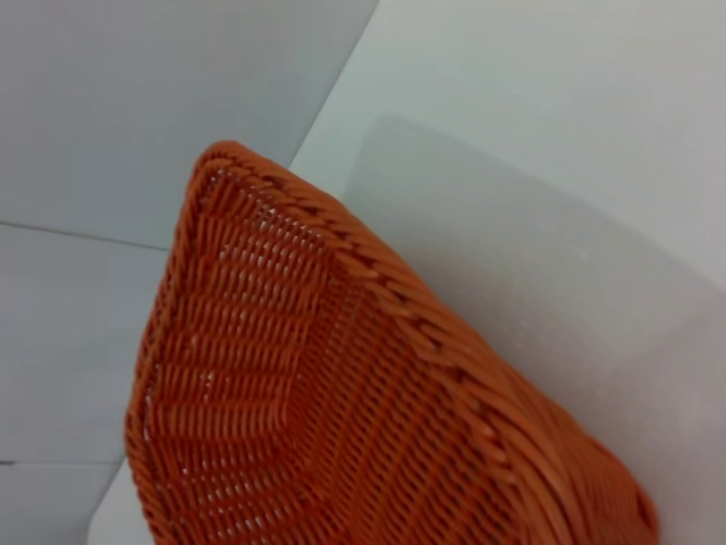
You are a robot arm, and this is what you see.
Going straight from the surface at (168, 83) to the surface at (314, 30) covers 9.3 centimeters.
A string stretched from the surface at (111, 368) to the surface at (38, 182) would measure 25.2 centimeters.
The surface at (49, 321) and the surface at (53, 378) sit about 9.2 centimeters from each other.
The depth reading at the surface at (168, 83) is 41.2 centimeters.
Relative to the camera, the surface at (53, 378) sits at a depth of 63.6 centimeters.
